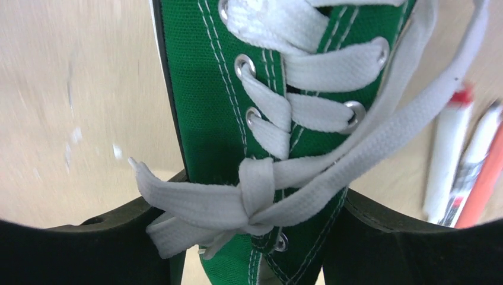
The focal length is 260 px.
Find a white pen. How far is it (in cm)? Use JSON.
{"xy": [476, 154], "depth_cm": 14.5}
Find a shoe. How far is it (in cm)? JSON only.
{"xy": [289, 70], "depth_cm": 7.2}
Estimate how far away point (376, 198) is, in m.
0.171
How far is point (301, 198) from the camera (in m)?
0.075
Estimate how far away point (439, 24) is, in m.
0.114
